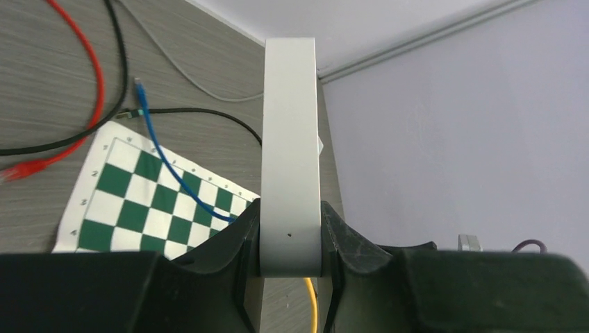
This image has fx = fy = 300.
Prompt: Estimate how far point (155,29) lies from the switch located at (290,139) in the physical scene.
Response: 48 centimetres

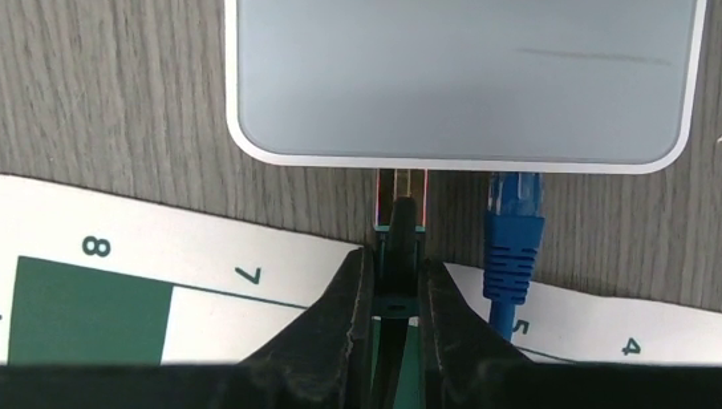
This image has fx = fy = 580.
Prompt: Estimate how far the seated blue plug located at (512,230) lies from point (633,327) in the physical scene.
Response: 6 centimetres

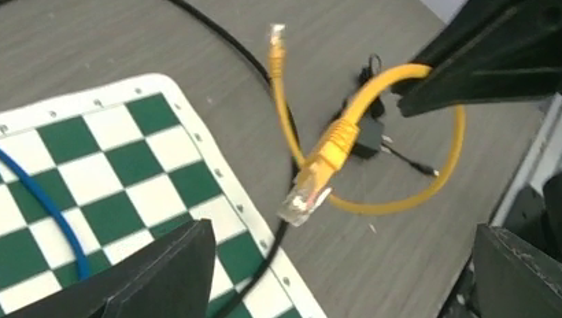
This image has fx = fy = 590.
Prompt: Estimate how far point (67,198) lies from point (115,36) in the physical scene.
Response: 17 centimetres

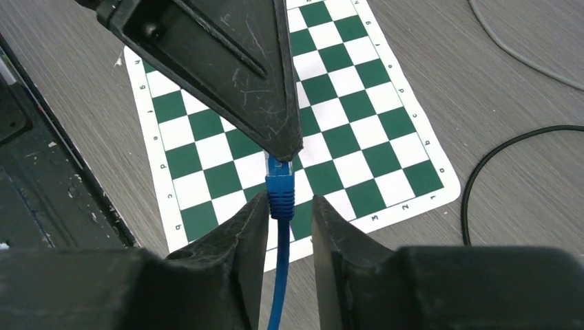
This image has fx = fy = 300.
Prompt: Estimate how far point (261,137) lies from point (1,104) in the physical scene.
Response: 42 centimetres

